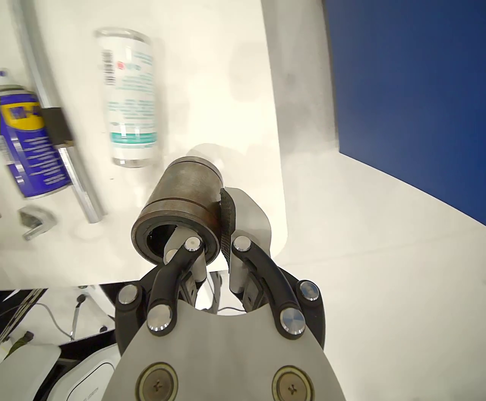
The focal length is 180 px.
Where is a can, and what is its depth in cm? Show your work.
Location: (127, 60)
Edges: (121, 28), (138, 166)
Apparent size = √((138 - 121)² + (166 - 28)²) = 139 px
Physical size ≈ 9.5 cm
Distance = focal length × physical size / apparent size = 180 × 9.5 / 139 = 12.3 cm
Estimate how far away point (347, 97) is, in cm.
57.7
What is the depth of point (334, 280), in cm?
109.5
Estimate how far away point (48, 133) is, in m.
0.164
